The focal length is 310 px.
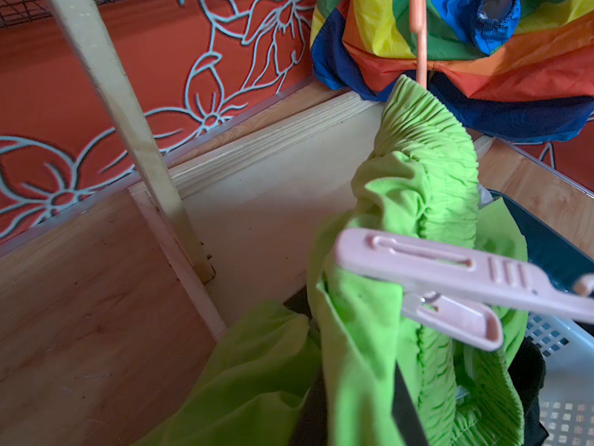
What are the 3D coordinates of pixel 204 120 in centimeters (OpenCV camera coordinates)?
(-15.3, -16.9, 55.8)

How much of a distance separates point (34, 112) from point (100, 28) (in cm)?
29.6

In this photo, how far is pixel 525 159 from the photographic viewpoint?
545 millimetres

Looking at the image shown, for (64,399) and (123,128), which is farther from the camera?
(64,399)

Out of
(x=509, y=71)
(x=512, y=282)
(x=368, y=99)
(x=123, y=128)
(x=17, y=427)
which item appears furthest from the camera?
(x=368, y=99)

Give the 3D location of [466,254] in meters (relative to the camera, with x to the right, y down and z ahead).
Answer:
(0.055, 0.010, 0.092)

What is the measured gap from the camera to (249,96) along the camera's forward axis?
59.4 centimetres

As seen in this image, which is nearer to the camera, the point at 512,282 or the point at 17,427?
the point at 512,282

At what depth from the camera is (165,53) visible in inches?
17.70

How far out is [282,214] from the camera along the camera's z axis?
0.462 m

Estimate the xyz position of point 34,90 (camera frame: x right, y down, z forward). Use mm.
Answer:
(-281, -138, 386)

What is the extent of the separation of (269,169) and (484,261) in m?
0.437

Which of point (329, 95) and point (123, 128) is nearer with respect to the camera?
point (123, 128)

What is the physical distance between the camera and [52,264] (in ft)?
1.416

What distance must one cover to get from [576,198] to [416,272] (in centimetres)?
64.5

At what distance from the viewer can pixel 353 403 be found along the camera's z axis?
0.229ft

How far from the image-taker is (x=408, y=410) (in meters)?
0.067

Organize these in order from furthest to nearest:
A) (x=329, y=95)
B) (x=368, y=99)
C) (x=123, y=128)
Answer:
1. (x=329, y=95)
2. (x=368, y=99)
3. (x=123, y=128)

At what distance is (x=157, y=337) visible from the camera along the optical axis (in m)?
0.386

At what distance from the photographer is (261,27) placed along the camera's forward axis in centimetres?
52.2

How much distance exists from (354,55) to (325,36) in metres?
0.073

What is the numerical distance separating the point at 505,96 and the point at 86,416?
2.031ft

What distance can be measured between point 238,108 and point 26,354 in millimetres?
420
